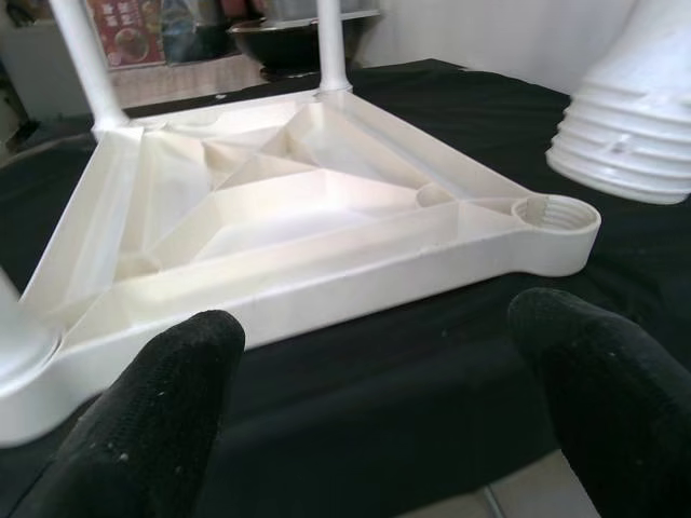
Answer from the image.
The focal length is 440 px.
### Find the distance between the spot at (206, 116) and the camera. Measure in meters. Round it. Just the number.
0.61

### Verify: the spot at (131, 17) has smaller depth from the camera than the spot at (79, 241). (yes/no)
No

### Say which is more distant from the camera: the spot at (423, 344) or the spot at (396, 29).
spot at (396, 29)

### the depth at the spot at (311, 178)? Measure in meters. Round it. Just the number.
0.37

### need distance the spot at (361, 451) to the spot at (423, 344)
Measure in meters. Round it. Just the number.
0.07

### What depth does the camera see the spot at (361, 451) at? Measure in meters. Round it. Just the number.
0.23

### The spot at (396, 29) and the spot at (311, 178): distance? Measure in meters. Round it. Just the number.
0.78

